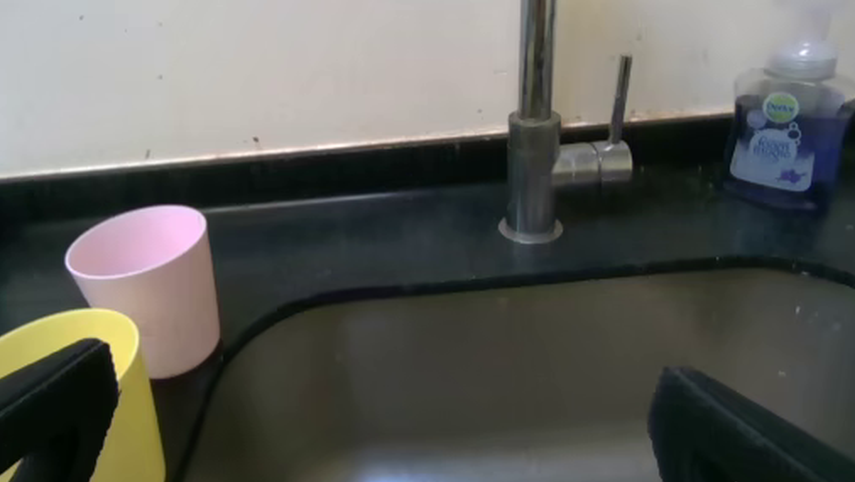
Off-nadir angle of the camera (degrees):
57°
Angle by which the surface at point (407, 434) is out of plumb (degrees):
79°
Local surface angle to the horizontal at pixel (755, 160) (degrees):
90°
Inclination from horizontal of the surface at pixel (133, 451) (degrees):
84°
